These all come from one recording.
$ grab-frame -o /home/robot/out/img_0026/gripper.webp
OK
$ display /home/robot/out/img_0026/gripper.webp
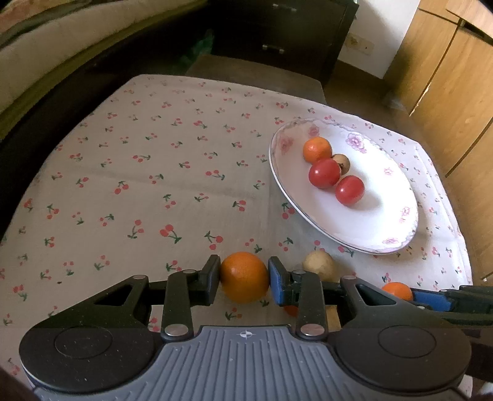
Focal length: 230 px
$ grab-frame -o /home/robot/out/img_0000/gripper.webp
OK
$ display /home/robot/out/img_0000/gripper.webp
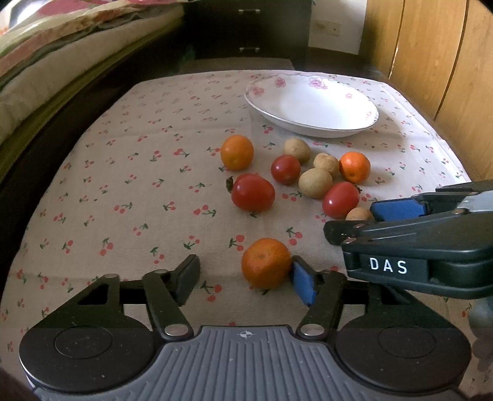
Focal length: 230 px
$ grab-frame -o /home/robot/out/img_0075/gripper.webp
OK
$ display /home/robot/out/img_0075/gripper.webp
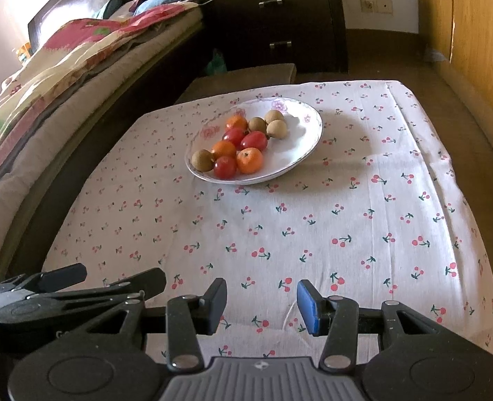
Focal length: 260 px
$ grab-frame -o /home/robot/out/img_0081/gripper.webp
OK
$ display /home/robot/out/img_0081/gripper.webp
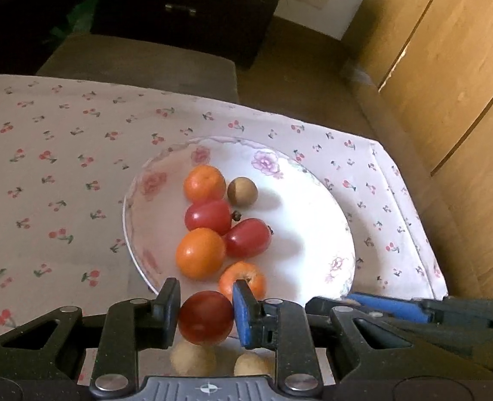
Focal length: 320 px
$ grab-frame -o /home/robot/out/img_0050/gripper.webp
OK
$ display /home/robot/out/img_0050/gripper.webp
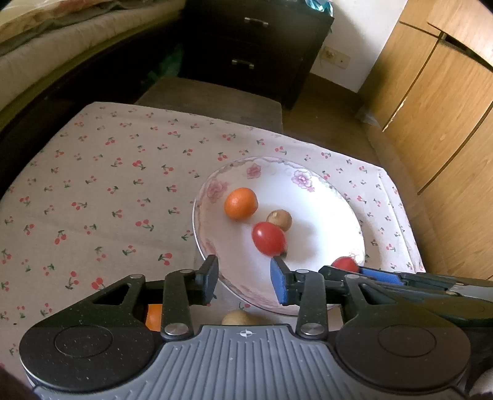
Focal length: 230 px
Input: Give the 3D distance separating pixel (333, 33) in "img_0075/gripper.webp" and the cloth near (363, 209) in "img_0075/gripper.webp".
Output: 94.6 centimeters
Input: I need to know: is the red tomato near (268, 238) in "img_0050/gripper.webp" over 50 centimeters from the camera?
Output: No
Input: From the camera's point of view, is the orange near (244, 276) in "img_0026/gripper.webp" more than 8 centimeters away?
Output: Yes
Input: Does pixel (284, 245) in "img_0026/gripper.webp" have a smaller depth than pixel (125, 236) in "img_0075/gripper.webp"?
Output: Yes
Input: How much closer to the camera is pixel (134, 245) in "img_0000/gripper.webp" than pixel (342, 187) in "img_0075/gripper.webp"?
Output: 10.0 centimeters
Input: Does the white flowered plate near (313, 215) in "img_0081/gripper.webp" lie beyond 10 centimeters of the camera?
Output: Yes
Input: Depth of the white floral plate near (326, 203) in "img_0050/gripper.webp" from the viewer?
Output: 27.4 centimeters
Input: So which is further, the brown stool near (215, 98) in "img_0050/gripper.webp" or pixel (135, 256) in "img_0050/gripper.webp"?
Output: The brown stool near (215, 98) in "img_0050/gripper.webp"
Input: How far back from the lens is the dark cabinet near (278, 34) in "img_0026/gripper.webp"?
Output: 73.9 centimeters
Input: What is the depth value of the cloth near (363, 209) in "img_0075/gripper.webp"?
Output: 25.1 centimeters
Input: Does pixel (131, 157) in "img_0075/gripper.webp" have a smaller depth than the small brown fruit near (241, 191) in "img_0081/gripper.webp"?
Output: No
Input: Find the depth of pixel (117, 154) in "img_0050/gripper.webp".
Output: 25.9 centimeters
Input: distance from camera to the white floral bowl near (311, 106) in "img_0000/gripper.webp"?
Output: 31.1 centimeters
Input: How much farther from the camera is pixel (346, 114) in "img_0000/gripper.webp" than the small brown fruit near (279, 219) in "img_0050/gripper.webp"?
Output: 6.3 centimeters
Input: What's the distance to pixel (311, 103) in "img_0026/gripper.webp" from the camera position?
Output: 34.7 centimeters
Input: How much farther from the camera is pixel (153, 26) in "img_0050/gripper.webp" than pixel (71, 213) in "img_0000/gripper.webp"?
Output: 28.7 centimeters
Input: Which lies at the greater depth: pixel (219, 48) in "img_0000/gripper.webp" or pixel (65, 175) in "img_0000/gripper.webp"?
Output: Pixel (219, 48) in "img_0000/gripper.webp"
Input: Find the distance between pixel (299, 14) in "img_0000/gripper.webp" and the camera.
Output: 73.7 centimeters
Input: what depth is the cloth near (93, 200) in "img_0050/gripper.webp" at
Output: 21.2 centimeters
